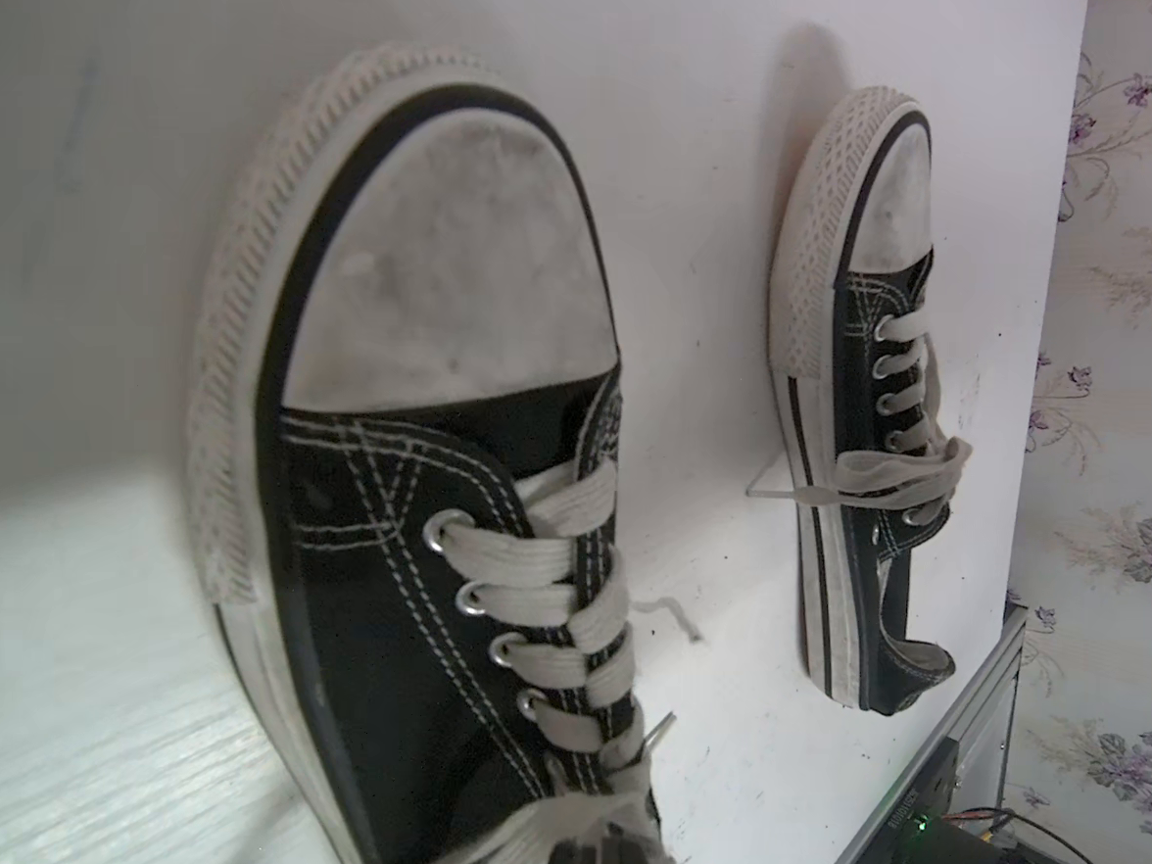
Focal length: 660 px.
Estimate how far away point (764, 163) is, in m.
0.232
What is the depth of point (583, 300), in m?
0.130
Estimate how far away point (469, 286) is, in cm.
11.3
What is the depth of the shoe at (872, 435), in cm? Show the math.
Real size: about 24.5 cm
Edges: (834, 110), (905, 706)
Size in the image = sqrt((905 - 834)^2 + (706 - 110)^2) = 600 px
Distance from the camera = focal length * real size / size in the image = 660 * 24.5 / 600 = 26.9 cm
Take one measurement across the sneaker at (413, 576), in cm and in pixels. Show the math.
Real size: about 7.9 cm
Edges: (199, 563), (625, 590)
Size in the image = sqrt((625 - 199)^2 + (590 - 563)^2) = 427 px
